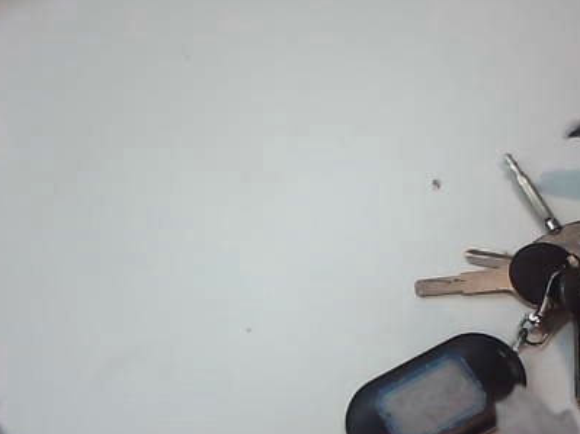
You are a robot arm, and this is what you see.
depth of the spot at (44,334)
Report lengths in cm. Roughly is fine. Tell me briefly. I'd say 29 cm.
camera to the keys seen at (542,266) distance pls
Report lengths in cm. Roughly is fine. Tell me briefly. Roughly 27 cm.
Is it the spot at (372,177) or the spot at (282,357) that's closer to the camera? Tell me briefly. I'd say the spot at (282,357).
